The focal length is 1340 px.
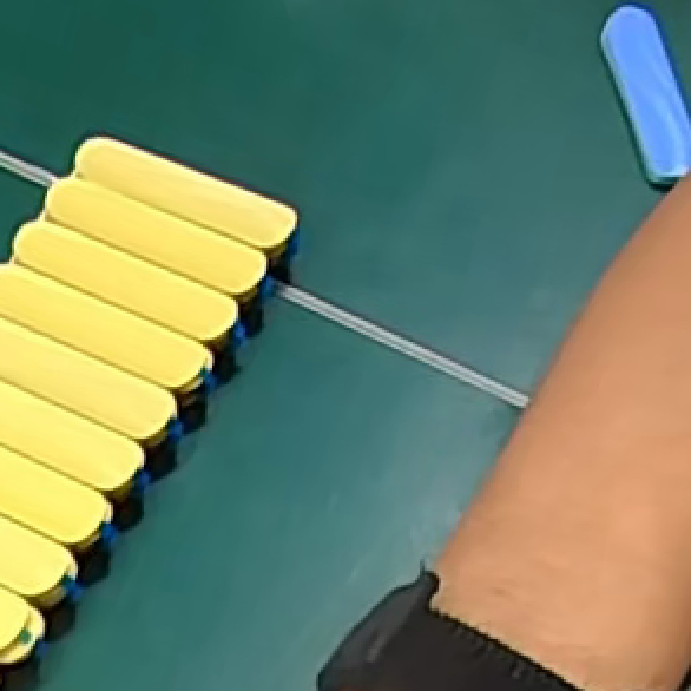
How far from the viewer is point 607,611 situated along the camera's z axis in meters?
0.229

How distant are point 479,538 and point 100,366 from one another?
0.423 ft

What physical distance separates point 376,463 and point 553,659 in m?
0.115

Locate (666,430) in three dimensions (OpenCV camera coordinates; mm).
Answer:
(61, 16, 251)

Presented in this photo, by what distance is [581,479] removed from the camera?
0.806ft

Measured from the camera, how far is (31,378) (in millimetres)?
339

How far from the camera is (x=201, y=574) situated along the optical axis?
323 millimetres

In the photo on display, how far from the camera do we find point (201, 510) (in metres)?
0.333

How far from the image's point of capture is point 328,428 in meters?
0.343

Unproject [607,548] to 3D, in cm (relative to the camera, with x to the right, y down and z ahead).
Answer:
(4.7, 3.6, 23.5)

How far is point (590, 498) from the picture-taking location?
242mm

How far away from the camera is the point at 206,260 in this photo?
35.5cm

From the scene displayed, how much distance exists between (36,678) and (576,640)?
0.473 ft

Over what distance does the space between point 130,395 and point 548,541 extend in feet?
0.434

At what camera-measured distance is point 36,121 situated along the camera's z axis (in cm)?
40.4

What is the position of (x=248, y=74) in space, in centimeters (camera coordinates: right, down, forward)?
(-2.9, -8.2, 42.3)

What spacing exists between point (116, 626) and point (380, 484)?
0.236 ft

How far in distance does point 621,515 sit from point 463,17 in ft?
0.715
